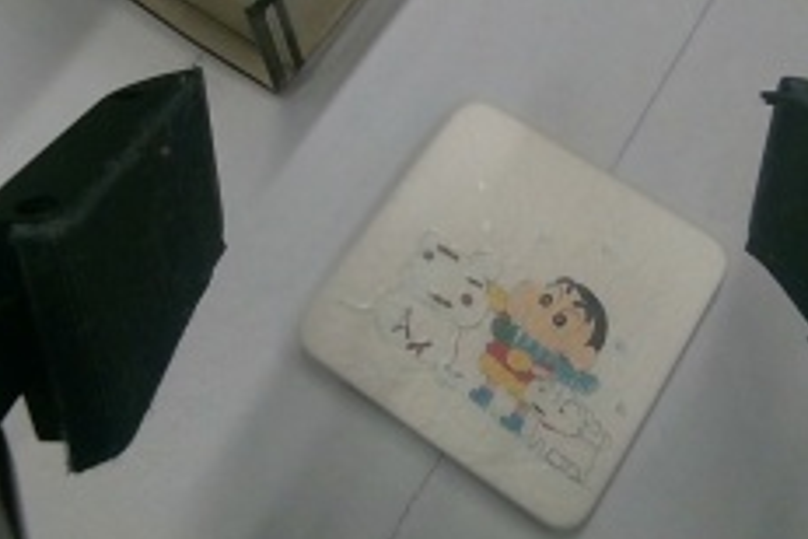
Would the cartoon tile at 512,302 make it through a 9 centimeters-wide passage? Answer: Yes.
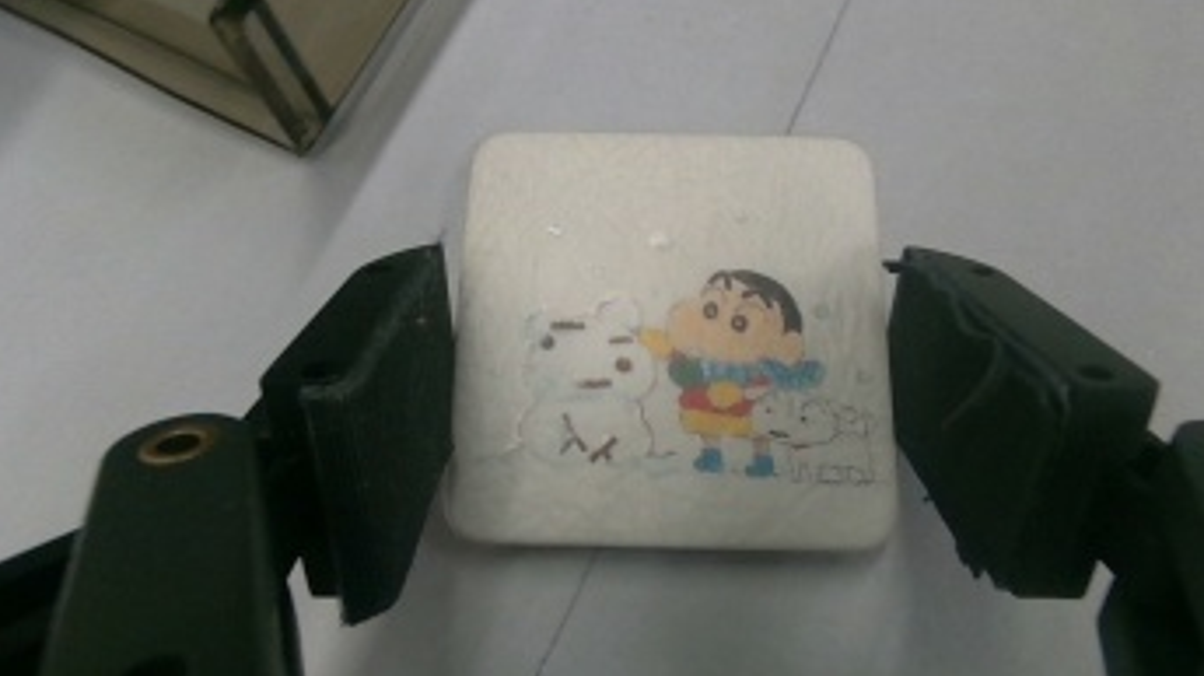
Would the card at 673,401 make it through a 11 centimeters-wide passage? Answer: Yes.
